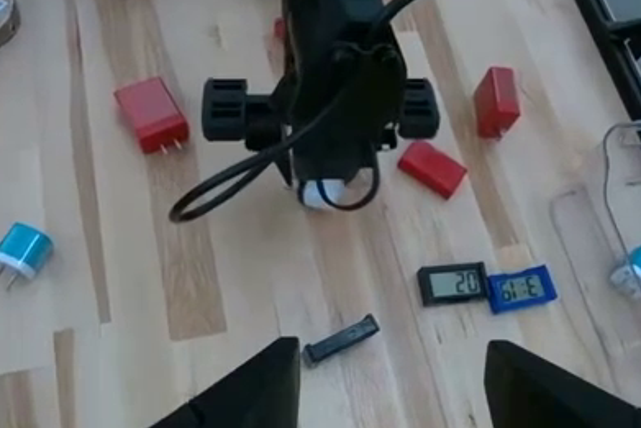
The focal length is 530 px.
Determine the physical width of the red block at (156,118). 1.7 inches
